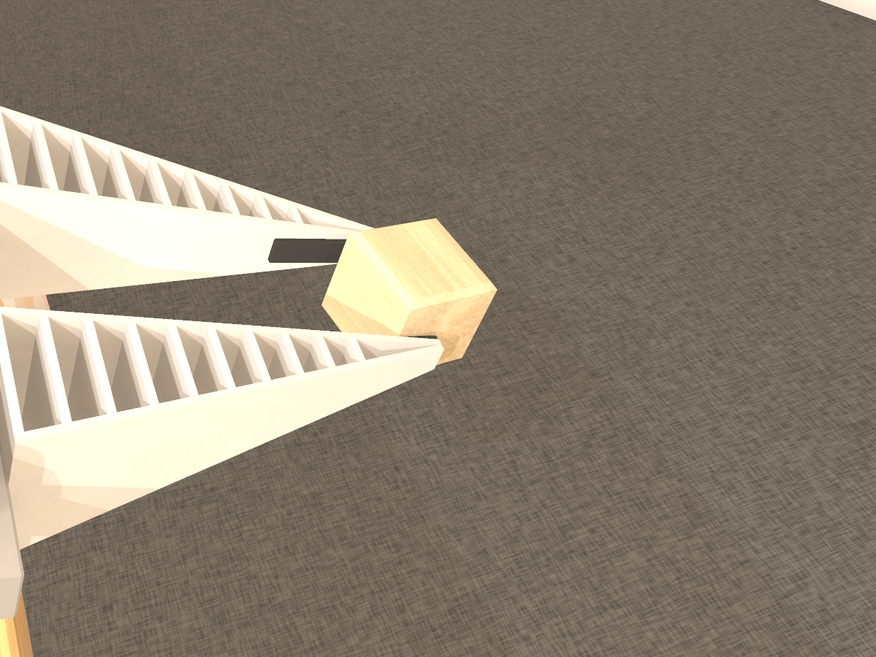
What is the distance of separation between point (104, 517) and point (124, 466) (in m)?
1.010

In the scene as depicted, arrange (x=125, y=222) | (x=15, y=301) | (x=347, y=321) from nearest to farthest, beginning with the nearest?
(x=125, y=222), (x=347, y=321), (x=15, y=301)

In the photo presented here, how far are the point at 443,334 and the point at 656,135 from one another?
4.982 feet

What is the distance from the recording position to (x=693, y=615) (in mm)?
1041

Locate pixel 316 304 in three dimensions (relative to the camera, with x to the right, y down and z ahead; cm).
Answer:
(-15.3, -3.0, 139.8)

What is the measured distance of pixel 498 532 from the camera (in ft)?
3.671

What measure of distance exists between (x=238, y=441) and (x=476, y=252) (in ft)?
4.195

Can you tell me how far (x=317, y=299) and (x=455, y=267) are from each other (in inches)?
46.32

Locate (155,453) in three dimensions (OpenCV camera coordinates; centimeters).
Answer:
(-4.9, 2.2, 19.2)

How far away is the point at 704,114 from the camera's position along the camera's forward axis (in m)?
1.738

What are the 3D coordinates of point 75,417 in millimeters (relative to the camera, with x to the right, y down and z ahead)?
(-64, 16, 198)

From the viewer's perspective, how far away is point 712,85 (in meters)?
1.810

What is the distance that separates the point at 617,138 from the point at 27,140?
152.6 centimetres

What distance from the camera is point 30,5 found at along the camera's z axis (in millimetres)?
2082

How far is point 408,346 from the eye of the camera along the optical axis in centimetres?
23.0

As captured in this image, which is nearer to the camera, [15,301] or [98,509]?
[98,509]

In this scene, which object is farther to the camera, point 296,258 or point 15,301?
point 15,301

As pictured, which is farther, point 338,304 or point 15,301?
point 15,301

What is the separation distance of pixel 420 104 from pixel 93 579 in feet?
3.174

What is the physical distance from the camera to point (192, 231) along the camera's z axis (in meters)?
0.230

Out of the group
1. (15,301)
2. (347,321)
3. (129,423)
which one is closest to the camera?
(129,423)

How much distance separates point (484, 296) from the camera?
240 mm

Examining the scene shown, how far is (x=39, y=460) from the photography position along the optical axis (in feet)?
0.565
